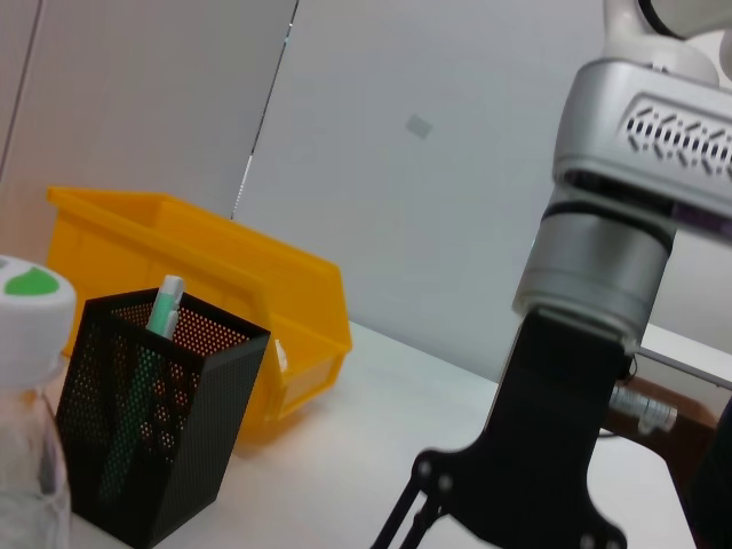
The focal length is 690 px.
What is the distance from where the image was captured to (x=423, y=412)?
67.4cm

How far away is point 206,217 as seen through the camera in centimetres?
61.7

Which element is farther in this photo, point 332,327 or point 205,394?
point 332,327

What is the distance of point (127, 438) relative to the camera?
0.346m

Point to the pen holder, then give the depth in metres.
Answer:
(219, 398), 0.360 metres

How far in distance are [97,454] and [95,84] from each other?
36.0 cm

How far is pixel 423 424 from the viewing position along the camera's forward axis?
0.645 meters

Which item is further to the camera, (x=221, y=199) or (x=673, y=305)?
(x=673, y=305)

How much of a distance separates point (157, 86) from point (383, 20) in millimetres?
329

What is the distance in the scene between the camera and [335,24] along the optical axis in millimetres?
893

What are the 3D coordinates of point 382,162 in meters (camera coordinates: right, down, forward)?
(0.031, -0.149, 0.902)

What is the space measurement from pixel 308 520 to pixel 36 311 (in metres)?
0.327

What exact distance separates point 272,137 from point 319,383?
47.9cm

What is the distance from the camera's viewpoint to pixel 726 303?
8.725 ft

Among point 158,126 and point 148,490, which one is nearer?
point 148,490

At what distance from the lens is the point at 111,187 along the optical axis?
67.2cm

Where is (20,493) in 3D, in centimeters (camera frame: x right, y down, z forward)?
(-7.3, 4.7, 15.2)

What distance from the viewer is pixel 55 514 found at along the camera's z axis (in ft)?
0.530
